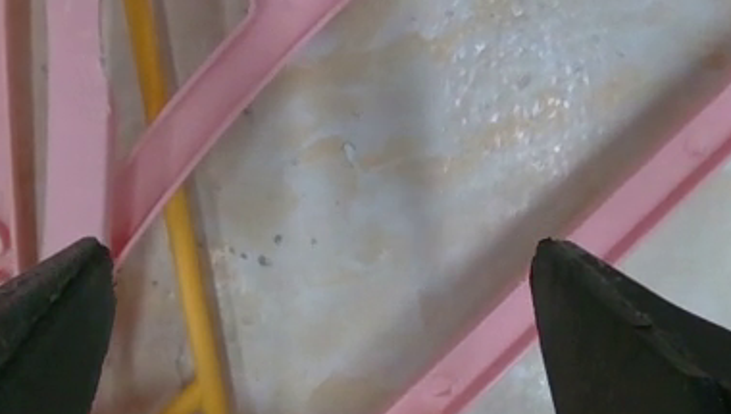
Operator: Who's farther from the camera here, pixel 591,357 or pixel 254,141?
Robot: pixel 254,141
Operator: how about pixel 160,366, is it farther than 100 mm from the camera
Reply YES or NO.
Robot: YES
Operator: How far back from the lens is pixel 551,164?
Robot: 235 mm
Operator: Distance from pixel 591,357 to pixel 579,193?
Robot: 123 mm
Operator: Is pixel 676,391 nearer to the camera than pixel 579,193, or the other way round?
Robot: pixel 676,391
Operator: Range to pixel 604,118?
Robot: 232 mm
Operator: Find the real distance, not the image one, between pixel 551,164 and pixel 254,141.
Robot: 83 mm
